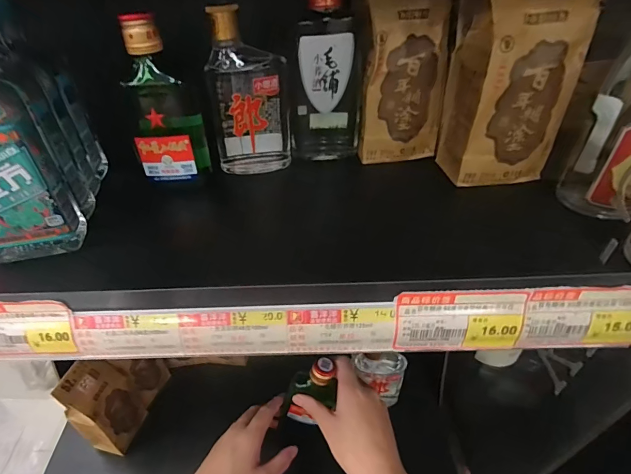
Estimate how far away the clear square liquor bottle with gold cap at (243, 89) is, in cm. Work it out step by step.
Opposite edges: (235, 3), (245, 174)
Physical span ≈ 14.6 cm
Span in the image = √((245 − 235)² + (174 − 3)²) = 171 px
Focal length ≈ 370 px
Distance from the camera = focal length × physical span ÷ span in the image = 370 × 14.6 ÷ 171 = 31.6 cm
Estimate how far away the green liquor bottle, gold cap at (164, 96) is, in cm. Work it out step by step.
Opposite edges: (143, 13), (180, 181)
Physical span ≈ 13.8 cm
Span in the image = √((180 − 143)² + (181 − 13)²) = 172 px
Distance from the camera = focal length × physical span ÷ span in the image = 370 × 13.8 ÷ 172 = 29.7 cm
